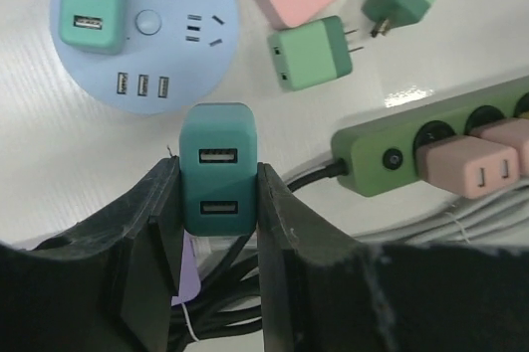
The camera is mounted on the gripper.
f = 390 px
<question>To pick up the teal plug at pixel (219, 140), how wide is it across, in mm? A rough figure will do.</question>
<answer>~24 millimeters</answer>
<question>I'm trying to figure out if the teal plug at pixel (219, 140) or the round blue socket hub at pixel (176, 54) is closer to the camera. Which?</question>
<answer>the teal plug</answer>
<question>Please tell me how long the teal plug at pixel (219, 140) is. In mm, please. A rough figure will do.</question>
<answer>~48 millimeters</answer>
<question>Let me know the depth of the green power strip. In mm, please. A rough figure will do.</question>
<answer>~269 millimeters</answer>
